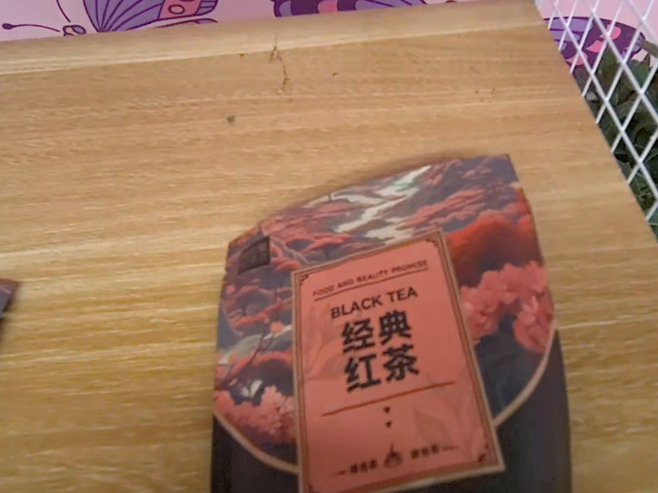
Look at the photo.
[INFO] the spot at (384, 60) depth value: 18.1 cm
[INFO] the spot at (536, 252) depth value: 10.9 cm
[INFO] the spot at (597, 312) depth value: 11.6 cm
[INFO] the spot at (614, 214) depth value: 13.3 cm
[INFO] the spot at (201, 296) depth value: 13.5 cm
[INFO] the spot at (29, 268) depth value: 14.6 cm
